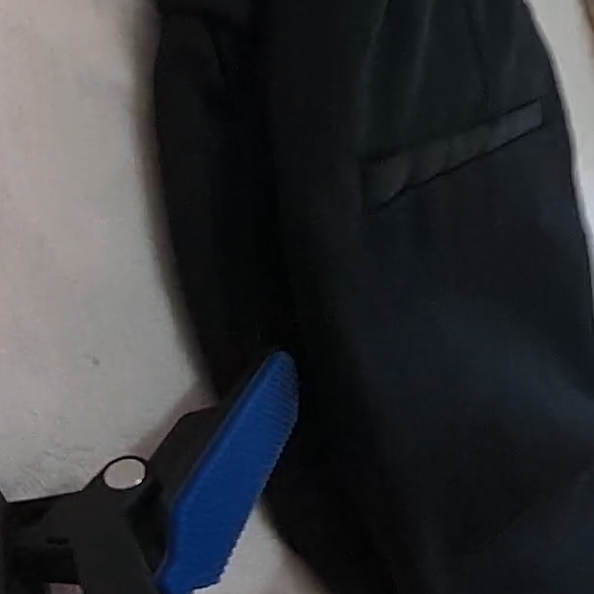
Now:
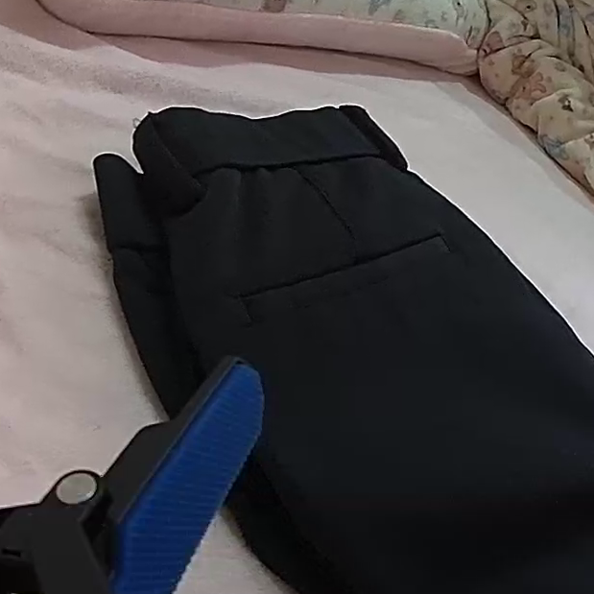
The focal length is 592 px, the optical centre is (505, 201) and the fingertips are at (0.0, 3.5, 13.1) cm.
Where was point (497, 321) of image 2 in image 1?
[554, 232]
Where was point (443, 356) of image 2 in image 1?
[511, 272]
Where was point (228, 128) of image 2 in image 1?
out of view
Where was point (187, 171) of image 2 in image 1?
out of view
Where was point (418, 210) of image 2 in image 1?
[533, 61]
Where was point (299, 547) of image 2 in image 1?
[340, 520]
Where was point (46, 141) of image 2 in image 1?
out of view
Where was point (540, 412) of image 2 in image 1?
[551, 347]
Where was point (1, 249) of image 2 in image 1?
out of view
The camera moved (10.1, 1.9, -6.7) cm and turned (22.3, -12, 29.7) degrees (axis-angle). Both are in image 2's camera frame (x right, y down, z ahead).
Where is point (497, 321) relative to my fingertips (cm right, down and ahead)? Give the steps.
In image 1: (554, 232)
Lens distortion: small
Without the rotation = (554, 232) rotated by (-22.3, 12, -29.7) degrees = (764, 408)
Shift in x = 764 - 497 = 267 px
Pixels from centre = 764 - 505 = 259 px
Depth = (focal length × move right - pixels from centre × move ahead) / shift = (592 × 10.1 - 259 × (-6.7)) / 267 = (5979.2 - (-1735.3)) / 267 = 7714.5 / 267 = 28.9 cm
Right of the camera = (x - centre x) × depth / focal length = (497 - 505) × 28.9 / 592 = -0.4 cm
Down from the camera = (y - centre y) × depth / focal length = (321 - 201) × 28.9 / 592 = 5.9 cm
From the fingertips = (right, down, depth) - fingertips = (-0.4, 5.9, 28.9) - (0.0, 3.5, 13.1) = (-0.4, 2.4, 15.8) cm
Between the fingers? no
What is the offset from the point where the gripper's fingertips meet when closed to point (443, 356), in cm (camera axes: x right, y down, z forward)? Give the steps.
In image 1: (511, 272)
Lens distortion: small
Without the rotation = (511, 272) rotated by (-22.3, 12, -29.7) degrees = (749, 476)
Shift in x = 749 - 443 = 306 px
Pixels from centre = 749 - 505 = 244 px
Depth = (focal length × move right - pixels from centre × move ahead) / shift = (592 × 10.1 - 244 × (-6.7)) / 306 = (5979.2 - (-1634.8)) / 306 = 7614 / 306 = 24.9 cm
Right of the camera ≈ -2.7 cm
Down from the camera ≈ 6.7 cm
From the fingertips = (right, down, depth) - fingertips = (-2.7, 6.7, 24.9) - (0.0, 3.5, 13.1) = (-2.7, 3.2, 11.8) cm
Between the fingers? no
